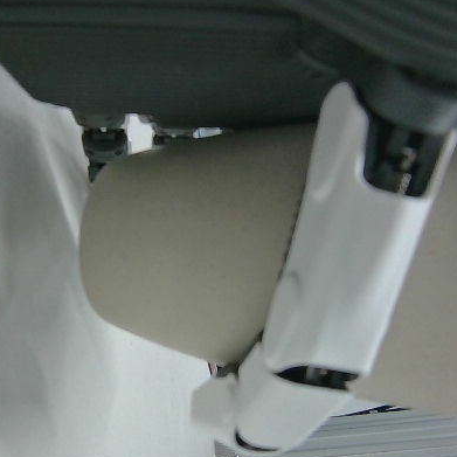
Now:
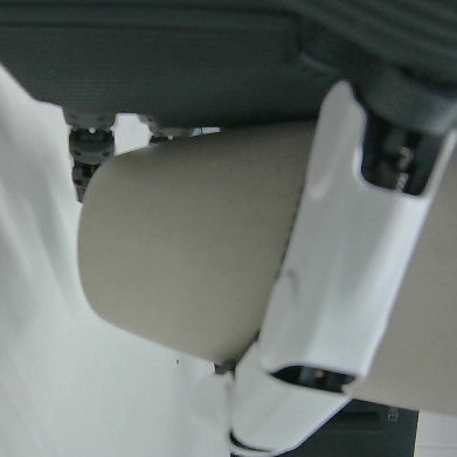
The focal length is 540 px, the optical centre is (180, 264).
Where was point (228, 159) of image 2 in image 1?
moved
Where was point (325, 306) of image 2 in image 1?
moved
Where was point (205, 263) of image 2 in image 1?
moved
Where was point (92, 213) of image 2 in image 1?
moved
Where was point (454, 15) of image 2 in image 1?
on the gripper
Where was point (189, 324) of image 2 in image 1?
moved
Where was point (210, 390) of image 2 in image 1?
moved
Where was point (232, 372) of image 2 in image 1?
on the gripper
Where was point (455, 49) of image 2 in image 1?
on the gripper
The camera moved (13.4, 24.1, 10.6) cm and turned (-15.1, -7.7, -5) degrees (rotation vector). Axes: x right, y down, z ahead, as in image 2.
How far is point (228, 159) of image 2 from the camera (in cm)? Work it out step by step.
Match in image 1: it moved, so can't triangulate
Depth by eye ≈ 11.0 cm
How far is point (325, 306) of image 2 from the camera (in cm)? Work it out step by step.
Match in image 1: it moved, so can't triangulate
Depth by eye ≈ 8.1 cm
